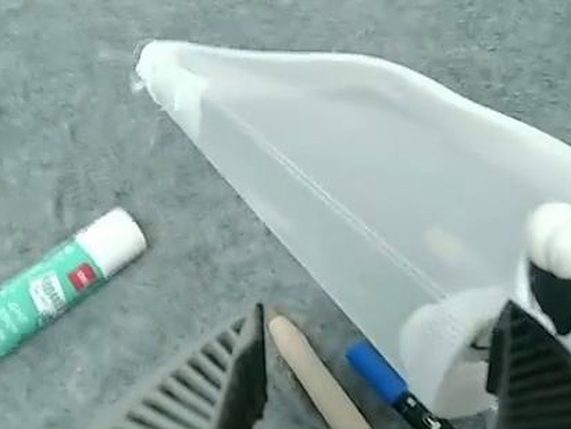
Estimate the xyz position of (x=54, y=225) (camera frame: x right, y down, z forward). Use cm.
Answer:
(-9.9, 0.5, 27.7)

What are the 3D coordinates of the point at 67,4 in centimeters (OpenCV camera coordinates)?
(-12.5, -12.0, 37.4)

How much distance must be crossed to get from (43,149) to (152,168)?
56 millimetres

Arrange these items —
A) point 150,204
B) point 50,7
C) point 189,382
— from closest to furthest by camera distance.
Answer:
1. point 189,382
2. point 150,204
3. point 50,7

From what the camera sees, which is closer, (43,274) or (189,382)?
(189,382)

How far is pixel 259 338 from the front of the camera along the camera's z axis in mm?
121

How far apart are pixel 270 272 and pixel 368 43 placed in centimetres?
15.5

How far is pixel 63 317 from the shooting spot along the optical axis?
0.807 ft

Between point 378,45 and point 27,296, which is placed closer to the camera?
point 27,296

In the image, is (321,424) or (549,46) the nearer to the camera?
(321,424)

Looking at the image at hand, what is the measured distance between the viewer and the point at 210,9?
1.208ft

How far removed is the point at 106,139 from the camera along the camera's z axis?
0.310 m

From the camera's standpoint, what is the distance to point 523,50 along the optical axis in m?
0.328

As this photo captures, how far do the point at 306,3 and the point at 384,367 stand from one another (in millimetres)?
232

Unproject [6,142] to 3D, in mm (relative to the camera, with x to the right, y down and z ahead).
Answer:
(-133, -34, 312)

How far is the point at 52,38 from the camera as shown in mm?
357

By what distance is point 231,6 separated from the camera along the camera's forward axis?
14.54 inches

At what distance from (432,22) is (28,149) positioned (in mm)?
221

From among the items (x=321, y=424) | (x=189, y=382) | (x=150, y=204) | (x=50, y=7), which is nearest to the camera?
(x=189, y=382)

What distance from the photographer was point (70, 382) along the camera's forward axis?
9.02 inches

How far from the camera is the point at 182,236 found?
26.6cm

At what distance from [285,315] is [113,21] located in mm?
217

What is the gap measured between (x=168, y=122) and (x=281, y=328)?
5.25 inches
